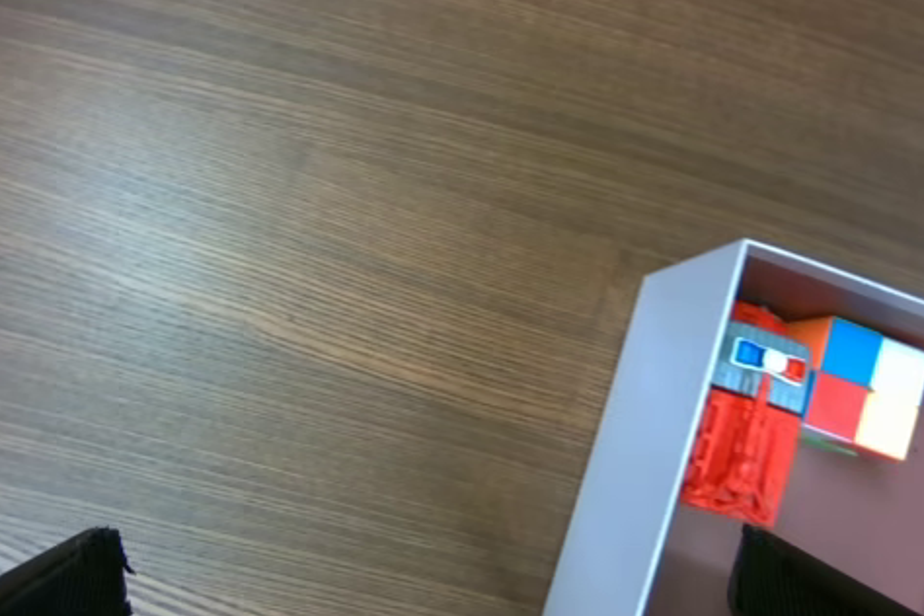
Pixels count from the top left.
How far does the colour cube seen at (870, 371) sit to either side of the jaws? Reply in plain English.
I need to move sideways to line up with the colour cube seen at (870, 371), and the move is 0.189 m right.
Estimate the distance from the fingertips to the red toy. Reply in plain English.
Right now, the red toy is 0.201 m from the gripper tips.
